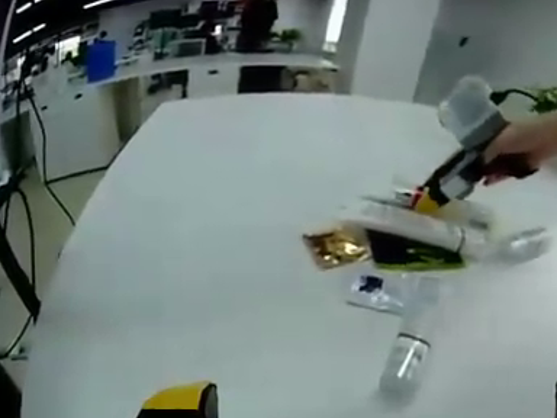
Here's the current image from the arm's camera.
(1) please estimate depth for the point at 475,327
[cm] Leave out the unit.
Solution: 23.9
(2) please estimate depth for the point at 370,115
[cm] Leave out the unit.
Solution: 89.7
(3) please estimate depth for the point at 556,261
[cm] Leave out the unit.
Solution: 31.5
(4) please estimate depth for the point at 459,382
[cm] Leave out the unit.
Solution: 19.2
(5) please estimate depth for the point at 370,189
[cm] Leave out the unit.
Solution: 47.3
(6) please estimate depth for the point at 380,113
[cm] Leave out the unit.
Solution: 92.4
